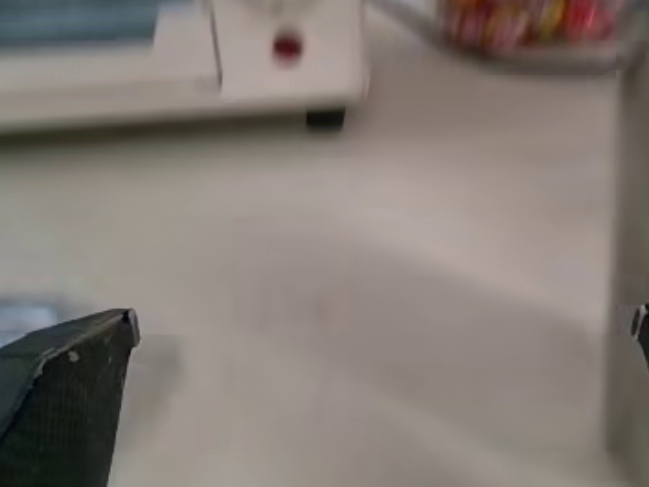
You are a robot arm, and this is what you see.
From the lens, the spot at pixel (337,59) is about 0.302 meters away.
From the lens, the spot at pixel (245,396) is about 0.170 meters away.
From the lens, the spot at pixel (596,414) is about 0.153 meters away.
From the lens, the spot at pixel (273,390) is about 0.172 meters away.
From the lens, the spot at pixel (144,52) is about 0.295 meters away.
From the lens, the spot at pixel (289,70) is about 0.302 meters away.
